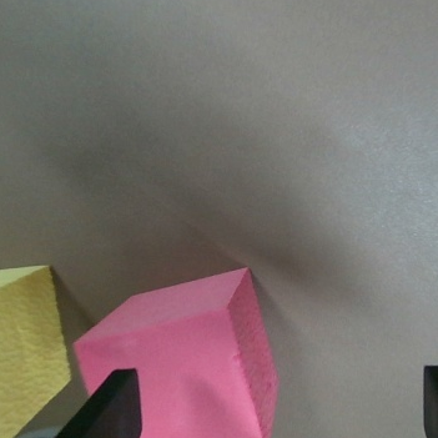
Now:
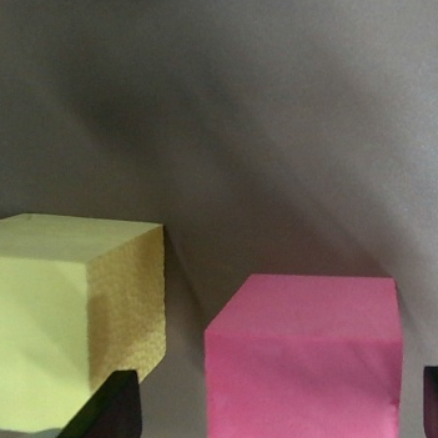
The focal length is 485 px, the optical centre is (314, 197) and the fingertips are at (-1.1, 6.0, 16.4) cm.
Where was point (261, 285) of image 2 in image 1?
[136, 300]
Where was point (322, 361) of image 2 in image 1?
[172, 340]
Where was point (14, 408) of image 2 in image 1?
out of view
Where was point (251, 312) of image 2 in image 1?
[118, 320]
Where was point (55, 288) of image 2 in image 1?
out of view
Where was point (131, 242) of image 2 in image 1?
[15, 283]
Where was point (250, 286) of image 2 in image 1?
[126, 303]
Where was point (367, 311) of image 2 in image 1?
[212, 294]
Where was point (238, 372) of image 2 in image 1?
[107, 369]
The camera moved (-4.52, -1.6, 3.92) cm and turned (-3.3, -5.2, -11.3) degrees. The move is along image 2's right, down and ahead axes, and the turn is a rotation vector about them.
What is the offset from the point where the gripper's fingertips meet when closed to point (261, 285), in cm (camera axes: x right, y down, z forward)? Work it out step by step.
In image 1: (136, 300)
Lens distortion: small
Without the rotation = (136, 300) rotated by (3.3, 5.2, 11.3) degrees = (172, 238)
Shift in x = 172 − 261 = -89 px
Pixels from centre = 172 − 314 = -142 px
Depth = (focal length × move right − pixels from centre × move ahead) ÷ shift = (485 × (-4.52) − (-142) × 3.92) ÷ (-89) = (-2192.2 − (-556.64)) ÷ (-89) = -1635.56 ÷ (-89) = 18.4 cm
Right of the camera = (x − centre x) × depth ÷ focal length = (261 − 314) × 18.4 ÷ 485 = -2.0 cm
Down from the camera = (y − centre y) × depth ÷ focal length = (285 − 197) × 18.4 ÷ 485 = 3.3 cm
From the fingertips = (right, down, depth) − fingertips = (-2.0, 3.3, 18.4) − (-1.1, 6.0, 16.4) = (-0.9, -2.7, 2.0) cm
Between the fingers? no
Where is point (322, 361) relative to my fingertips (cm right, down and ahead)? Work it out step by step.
In image 1: (172, 340)
Lens distortion: small
Without the rotation = (172, 340) rotated by (3.3, 5.2, 11.3) degrees = (199, 282)
Shift in x = 199 − 322 = -123 px
Pixels from centre = 199 − 314 = -115 px
Depth = (focal length × move right − pixels from centre × move ahead) ÷ shift = (485 × (-4.52) − (-115) × 3.92) ÷ (-123) = (-2192.2 − (-450.8)) ÷ (-123) = -1741.4 ÷ (-123) = 14.2 cm
Right of the camera = (x − centre x) × depth ÷ focal length = (322 − 314) × 14.2 ÷ 485 = 0.2 cm
Down from the camera = (y − centre y) × depth ÷ focal length = (361 − 197) × 14.2 ÷ 485 = 4.8 cm
From the fingertips = (right, down, depth) − fingertips = (0.2, 4.8, 14.2) − (-1.1, 6.0, 16.4) = (1.3, -1.2, -2.2) cm
Between the fingers? maybe
